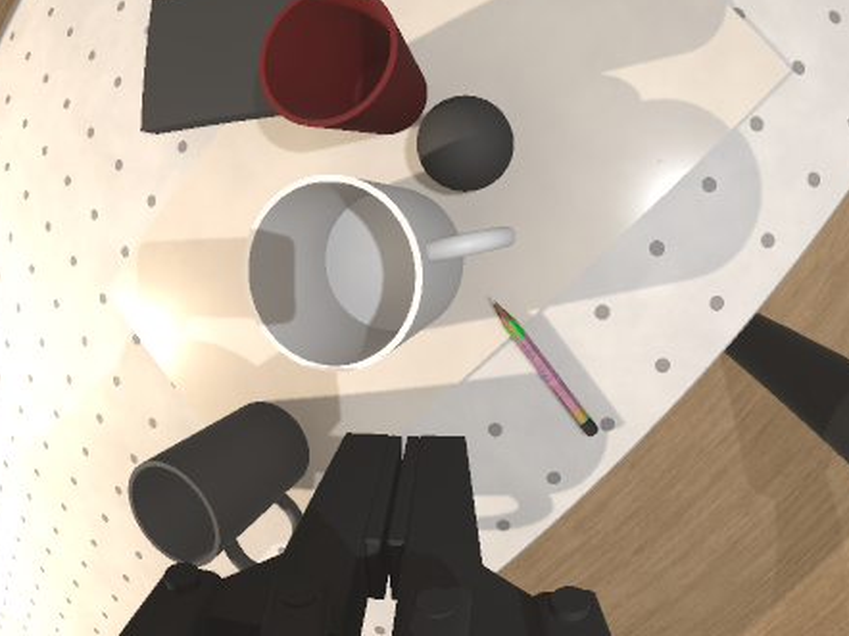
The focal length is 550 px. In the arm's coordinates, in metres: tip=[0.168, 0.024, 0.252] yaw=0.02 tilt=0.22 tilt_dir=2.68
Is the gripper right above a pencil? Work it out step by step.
Pencil: at (546, 371)
Where the gripper would land: (516, 303)
Error right in the image ≈ 0.019 m
Error up in the image ≈ -0.037 m
Image right, in the arm's axes = (cos(yaw), sin(yaw)) = (cos(0.02), sin(0.02)) = (1.000, 0.020)
Image up, in the arm's axes = (-sin(yaw), cos(yaw)) = (-0.020, 1.000)
Move = error right × image right + error up × image up = 0.019 × (1.000, 0.020) + (-0.037) × (-0.020, 1.000) = (0.020, -0.037) m
New position = tip + move = (0.168, 0.024) + (0.020, -0.037) = (0.188, -0.013) m
Distance to move = √(0.020² + (-0.037)²) = 0.042 m
Lined up (within 0.02 m)? 0.042 ≥ 0.02, so no
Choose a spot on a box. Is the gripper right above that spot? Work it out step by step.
Box: at (218, 45)
Where the gripper would land: (516, 303)
Error right in the image ≈ -0.193 m
Error up in the image ≈ 0.165 m
Image right, in the arm's axes = (cos(yaw), sin(yaw)) = (cos(0.02), sin(0.02)) = (1.000, 0.020)
Image up, in the arm's axes = (-sin(yaw), cos(yaw)) = (-0.020, 1.000)
Move = error right × image right + error up × image up = -0.193 × (1.000, 0.020) + 0.165 × (-0.020, 1.000) = (-0.196, 0.161) m
New position = tip + move = (0.168, 0.024) + (-0.196, 0.161) = (-0.028, 0.185) m
Distance to move = √((-0.196)² + 0.161²) = 0.254 m
Lined up (within 0.02 m)? 0.254 ≥ 0.02, so no
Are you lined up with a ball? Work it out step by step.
Ball: at (465, 143)
Where the gripper would land: (516, 303)
Error right in the image ≈ -0.021 m
Error up in the image ≈ 0.084 m
Image right, in the arm's axes = (cos(yaw), sin(yaw)) = (cos(0.02), sin(0.02)) = (1.000, 0.020)
Image up, in the arm's axes = (-sin(yaw), cos(yaw)) = (-0.020, 1.000)
Move = error right × image right + error up × image up = -0.021 × (1.000, 0.020) + 0.084 × (-0.020, 1.000) = (-0.023, 0.084) m
New position = tip + move = (0.168, 0.024) + (-0.023, 0.084) = (0.145, 0.108) m
Distance to move = √((-0.023)² + 0.084²) = 0.087 m
Lined up (within 0.02 m)? 0.087 ≥ 0.02, so no
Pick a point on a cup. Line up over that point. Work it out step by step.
Cup: at (340, 64)
Where the gripper would land: (516, 303)
Error right in the image ≈ -0.098 m
Error up in the image ≈ 0.137 m
Image right, in the arm's axes = (cos(yaw), sin(yaw)) = (cos(0.02), sin(0.02)) = (1.000, 0.020)
Image up, in the arm's axes = (-sin(yaw), cos(yaw)) = (-0.020, 1.000)
Move = error right × image right + error up × image up = -0.098 × (1.000, 0.020) + 0.137 × (-0.020, 1.000) = (-0.101, 0.135) m
New position = tip + move = (0.168, 0.024) + (-0.101, 0.135) = (0.067, 0.159) m
Distance to move = √((-0.101)² + 0.135²) = 0.169 m
Lined up already (within 0.02 m)? 0.169 ≥ 0.02, so no
